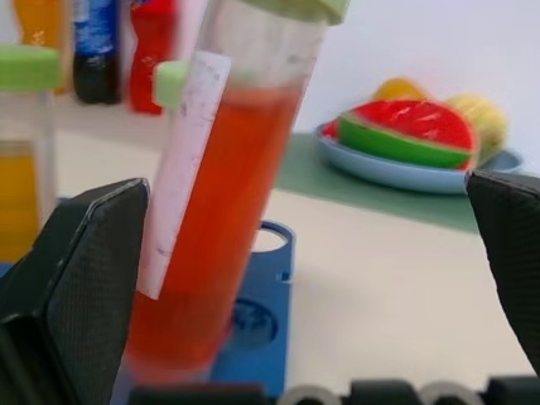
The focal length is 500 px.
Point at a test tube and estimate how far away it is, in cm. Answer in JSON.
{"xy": [6, 81], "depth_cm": 15.1}
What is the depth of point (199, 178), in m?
0.118
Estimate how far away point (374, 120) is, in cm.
48.0
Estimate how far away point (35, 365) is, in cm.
6.3
